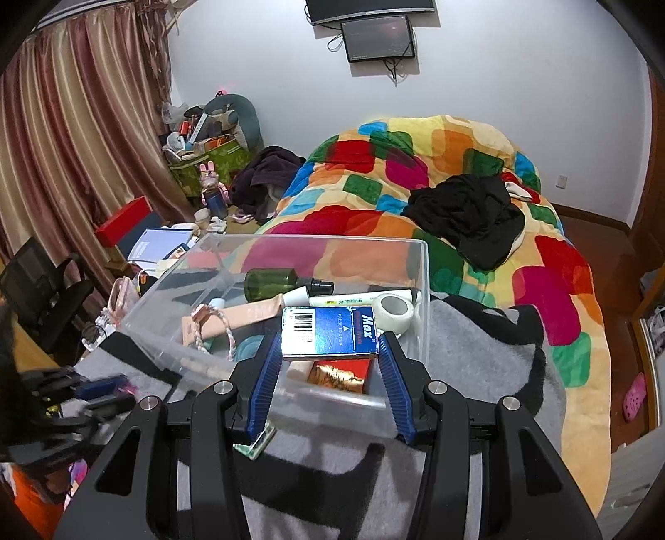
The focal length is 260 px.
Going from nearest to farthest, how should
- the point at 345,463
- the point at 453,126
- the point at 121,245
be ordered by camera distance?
the point at 345,463 < the point at 453,126 < the point at 121,245

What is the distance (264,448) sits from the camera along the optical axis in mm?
161

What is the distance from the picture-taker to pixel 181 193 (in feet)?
5.560

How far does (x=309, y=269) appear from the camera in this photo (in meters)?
0.282

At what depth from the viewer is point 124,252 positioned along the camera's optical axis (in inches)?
33.75

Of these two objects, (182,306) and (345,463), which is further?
(182,306)

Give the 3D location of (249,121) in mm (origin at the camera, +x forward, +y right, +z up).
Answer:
(1533, -545, 1094)

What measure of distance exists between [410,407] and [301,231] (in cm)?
46.2

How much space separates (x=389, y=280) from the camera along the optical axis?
262 millimetres

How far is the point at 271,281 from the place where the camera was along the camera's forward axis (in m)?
0.269

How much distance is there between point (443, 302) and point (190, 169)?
1.905 meters

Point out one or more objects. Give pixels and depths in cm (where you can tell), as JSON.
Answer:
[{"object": "red-gold packet", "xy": [341, 374], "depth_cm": 18.0}, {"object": "white tube", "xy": [353, 298]}, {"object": "green-edged card", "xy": [255, 445]}, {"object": "white tape roll", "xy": [394, 310], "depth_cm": 23.4}, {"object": "multicoloured patchwork duvet", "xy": [415, 165], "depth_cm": 70.2}, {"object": "green spray bottle", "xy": [274, 283], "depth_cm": 26.7}]

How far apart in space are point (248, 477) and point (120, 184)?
1928 millimetres

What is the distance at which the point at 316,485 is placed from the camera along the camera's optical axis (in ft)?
0.441

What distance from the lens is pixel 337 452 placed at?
15.5cm

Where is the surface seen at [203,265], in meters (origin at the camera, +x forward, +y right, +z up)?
(0.293, -0.152, 0.013)

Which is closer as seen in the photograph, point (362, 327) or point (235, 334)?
point (362, 327)

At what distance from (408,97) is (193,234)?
141.6 cm
